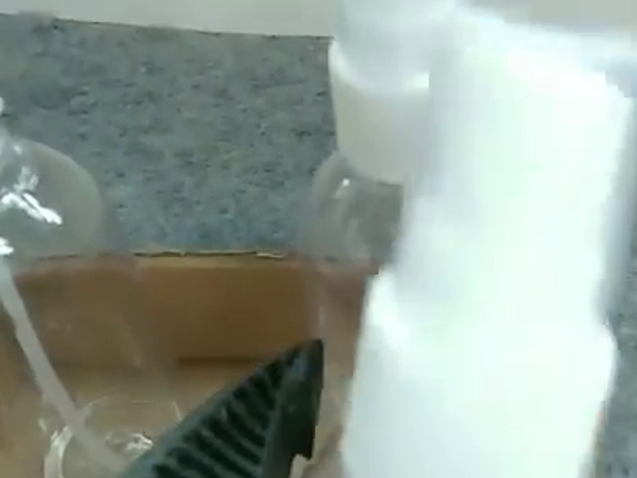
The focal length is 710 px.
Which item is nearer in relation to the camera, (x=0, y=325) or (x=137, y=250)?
(x=0, y=325)

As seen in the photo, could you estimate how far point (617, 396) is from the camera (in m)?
0.19

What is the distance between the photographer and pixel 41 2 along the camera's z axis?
1.180 feet

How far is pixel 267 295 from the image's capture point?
19.4 centimetres

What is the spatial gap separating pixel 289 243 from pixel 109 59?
0.15m

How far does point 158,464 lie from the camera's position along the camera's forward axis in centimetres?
9.0

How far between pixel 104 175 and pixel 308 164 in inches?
2.98

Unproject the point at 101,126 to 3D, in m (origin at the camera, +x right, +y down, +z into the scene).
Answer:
(-0.087, -0.045, 0.298)

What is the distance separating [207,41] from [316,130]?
88 millimetres

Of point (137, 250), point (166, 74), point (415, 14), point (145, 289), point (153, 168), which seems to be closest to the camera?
point (415, 14)

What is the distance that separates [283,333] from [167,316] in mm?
32

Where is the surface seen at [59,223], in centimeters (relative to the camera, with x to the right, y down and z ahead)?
(-4.5, -0.3, 13.1)

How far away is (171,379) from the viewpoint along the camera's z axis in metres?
0.21

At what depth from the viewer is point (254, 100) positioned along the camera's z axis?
304mm

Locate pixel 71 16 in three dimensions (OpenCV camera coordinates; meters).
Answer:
(-0.119, -0.108, 0.361)

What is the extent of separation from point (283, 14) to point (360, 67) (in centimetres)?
24.9

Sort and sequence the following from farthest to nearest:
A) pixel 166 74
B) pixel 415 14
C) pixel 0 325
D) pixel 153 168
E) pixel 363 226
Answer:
pixel 166 74 → pixel 153 168 → pixel 0 325 → pixel 363 226 → pixel 415 14

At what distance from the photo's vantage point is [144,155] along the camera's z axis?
0.28m

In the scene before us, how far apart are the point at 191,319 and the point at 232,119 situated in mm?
118

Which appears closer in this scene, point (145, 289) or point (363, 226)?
point (363, 226)

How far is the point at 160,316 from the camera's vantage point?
20.1cm

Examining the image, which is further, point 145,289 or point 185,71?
point 185,71

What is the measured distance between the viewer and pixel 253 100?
0.30 meters
